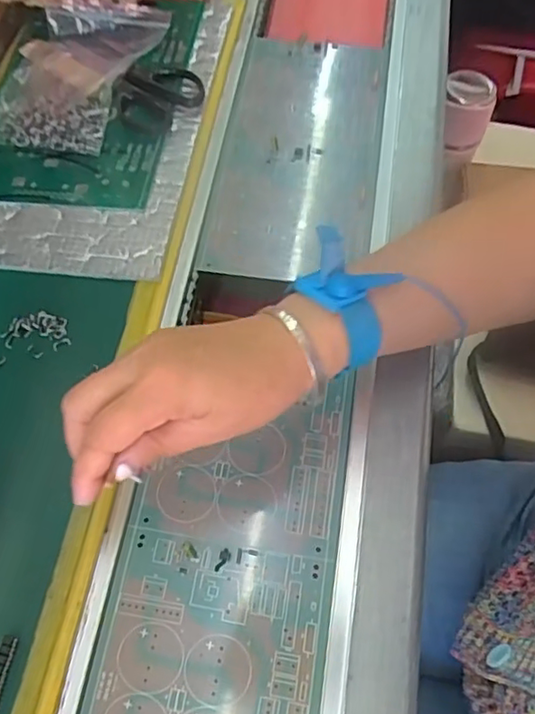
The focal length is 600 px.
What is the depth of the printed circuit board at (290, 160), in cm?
48.4
